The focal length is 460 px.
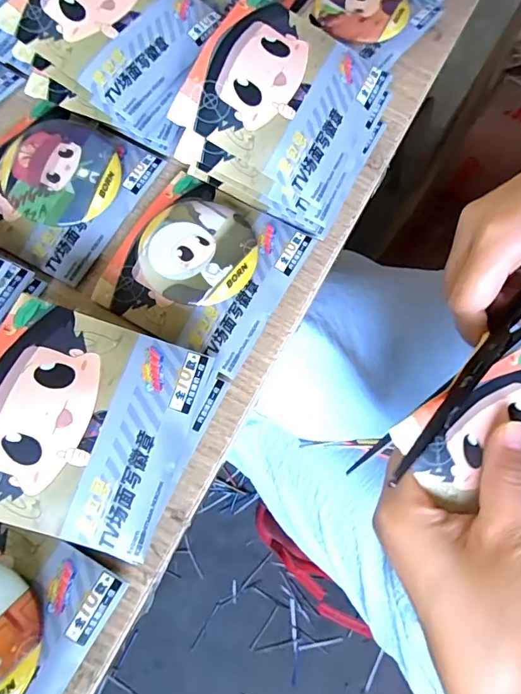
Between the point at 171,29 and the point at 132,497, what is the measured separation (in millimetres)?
225

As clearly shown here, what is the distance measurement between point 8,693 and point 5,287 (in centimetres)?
15.9

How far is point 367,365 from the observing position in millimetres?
301

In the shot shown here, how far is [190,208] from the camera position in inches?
8.91

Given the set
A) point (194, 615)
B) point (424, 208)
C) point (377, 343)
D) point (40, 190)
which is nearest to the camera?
point (40, 190)

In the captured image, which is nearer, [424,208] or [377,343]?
[377,343]

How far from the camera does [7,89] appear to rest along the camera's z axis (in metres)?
0.25

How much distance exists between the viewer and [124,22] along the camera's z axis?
0.733ft

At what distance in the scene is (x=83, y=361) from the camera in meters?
0.18

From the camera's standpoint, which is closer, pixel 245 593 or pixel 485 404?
pixel 485 404

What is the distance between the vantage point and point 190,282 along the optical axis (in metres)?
0.21

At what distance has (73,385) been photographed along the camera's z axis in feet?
0.58

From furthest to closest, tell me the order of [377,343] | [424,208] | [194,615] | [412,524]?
1. [194,615]
2. [424,208]
3. [377,343]
4. [412,524]

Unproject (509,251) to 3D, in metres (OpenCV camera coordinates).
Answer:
(0.117, -0.045, 0.212)

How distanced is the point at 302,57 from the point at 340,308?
5.70 inches

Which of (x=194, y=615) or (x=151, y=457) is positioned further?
(x=194, y=615)

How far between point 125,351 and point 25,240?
92 mm

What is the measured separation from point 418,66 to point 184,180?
16.5cm

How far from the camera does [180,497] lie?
0.657ft

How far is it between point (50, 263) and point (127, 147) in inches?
2.96

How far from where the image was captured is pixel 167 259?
0.21 meters

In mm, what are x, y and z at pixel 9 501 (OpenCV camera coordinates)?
(-91, 56, 168)

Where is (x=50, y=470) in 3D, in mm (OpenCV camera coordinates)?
(-78, 46, 171)
